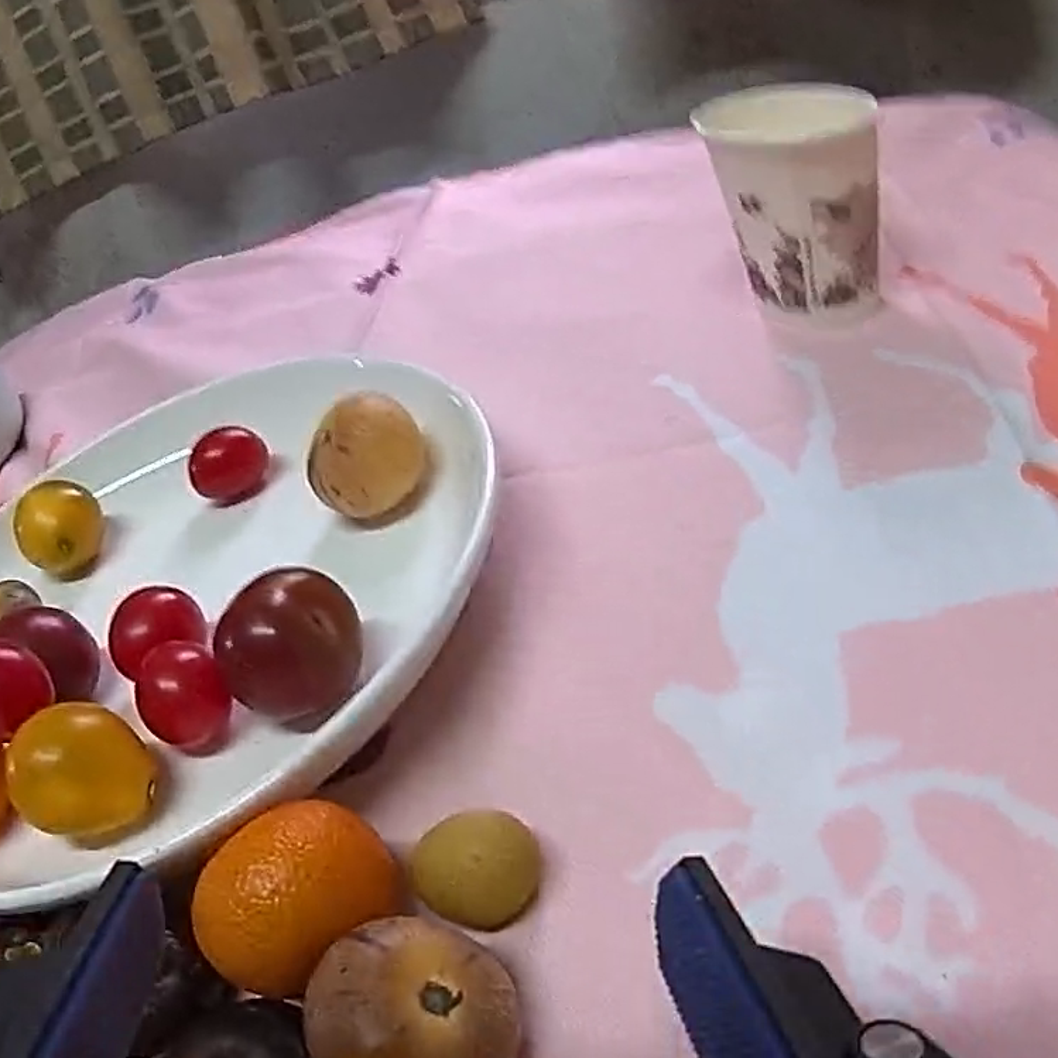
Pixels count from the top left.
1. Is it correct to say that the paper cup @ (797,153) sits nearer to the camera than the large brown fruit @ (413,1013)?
no
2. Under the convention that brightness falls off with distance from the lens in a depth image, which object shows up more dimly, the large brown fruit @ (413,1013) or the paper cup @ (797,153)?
the paper cup
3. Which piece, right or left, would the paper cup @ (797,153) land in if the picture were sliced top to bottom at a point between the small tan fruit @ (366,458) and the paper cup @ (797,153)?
right
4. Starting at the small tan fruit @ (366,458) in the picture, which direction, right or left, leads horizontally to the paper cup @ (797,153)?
right
